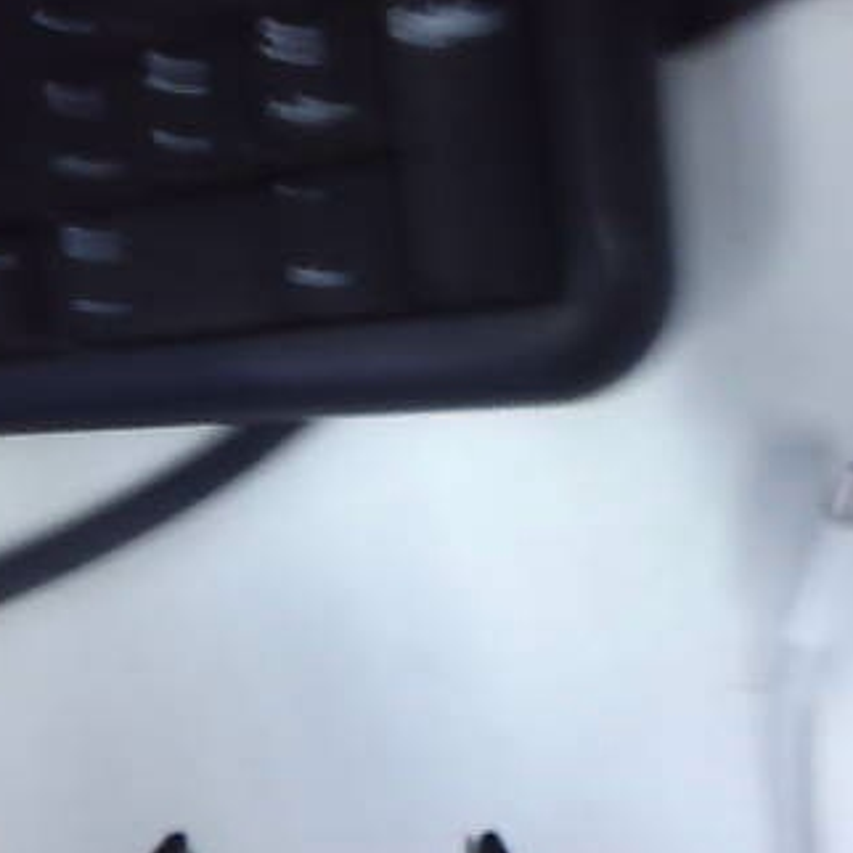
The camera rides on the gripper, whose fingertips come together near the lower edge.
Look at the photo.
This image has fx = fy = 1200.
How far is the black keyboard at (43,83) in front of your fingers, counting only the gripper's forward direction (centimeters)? Close to 10 centimeters.
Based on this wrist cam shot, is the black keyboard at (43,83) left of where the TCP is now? yes
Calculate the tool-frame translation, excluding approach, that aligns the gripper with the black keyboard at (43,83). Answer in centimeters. Move 5 centimeters left and 3 centimeters up.
